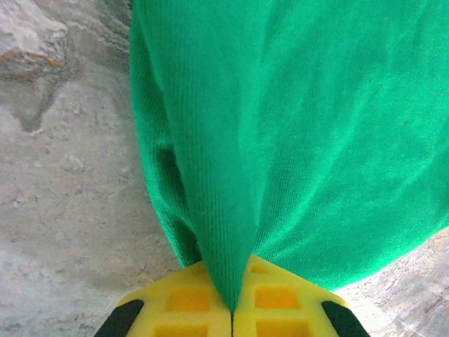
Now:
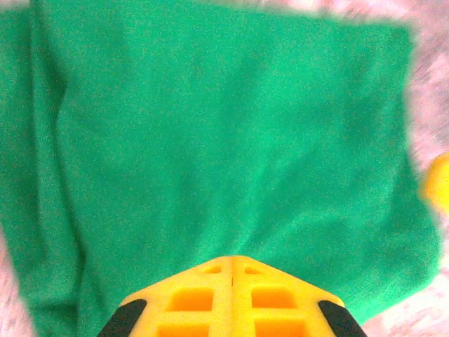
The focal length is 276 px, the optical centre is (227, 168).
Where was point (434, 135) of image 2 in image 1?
out of view
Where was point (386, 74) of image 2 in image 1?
out of view
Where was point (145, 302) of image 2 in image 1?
on the gripper
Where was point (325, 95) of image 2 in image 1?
out of view
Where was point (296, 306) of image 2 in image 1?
on the gripper
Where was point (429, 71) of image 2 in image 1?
out of view
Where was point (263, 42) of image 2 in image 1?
out of view
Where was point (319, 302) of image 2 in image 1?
on the gripper
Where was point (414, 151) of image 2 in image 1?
out of view
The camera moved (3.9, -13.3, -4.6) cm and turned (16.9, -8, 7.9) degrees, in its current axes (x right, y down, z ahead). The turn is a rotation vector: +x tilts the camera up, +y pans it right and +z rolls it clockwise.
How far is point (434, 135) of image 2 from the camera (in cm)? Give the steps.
Same point in image 1: out of view, so can't triangulate
Estimated depth ~ 25.6 cm
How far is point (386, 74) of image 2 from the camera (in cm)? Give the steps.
Same point in image 1: out of view, so can't triangulate
Estimated depth ~ 23.2 cm
